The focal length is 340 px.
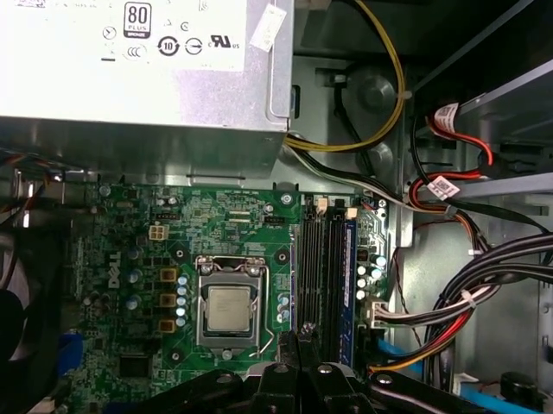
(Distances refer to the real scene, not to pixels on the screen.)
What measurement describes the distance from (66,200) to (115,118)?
0.471ft

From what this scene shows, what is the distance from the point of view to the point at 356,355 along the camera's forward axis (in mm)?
242

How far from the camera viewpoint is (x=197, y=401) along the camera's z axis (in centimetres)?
9.6

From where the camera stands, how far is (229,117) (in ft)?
0.369

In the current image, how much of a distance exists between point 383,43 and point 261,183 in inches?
4.91

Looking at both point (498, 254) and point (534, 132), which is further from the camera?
point (534, 132)

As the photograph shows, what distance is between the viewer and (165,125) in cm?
11.2

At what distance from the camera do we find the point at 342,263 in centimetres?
24.8

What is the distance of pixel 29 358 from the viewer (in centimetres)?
17.9

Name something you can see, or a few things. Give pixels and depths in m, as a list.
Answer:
- blue label [349,276]: 0.238 m
- processor socket [230,310]: 0.245 m
- power-supply box [137,77]: 0.111 m

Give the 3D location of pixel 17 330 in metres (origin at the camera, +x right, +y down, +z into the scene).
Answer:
(-0.123, 0.057, 0.161)

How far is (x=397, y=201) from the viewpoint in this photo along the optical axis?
25.0cm

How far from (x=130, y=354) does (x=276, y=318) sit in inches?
4.29

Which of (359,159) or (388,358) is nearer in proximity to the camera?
(388,358)

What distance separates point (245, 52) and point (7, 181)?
16.2 centimetres

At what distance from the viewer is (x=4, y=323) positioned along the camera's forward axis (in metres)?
0.152

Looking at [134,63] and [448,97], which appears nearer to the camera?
[134,63]

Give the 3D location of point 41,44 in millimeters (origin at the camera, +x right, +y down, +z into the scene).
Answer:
(-76, -54, 109)
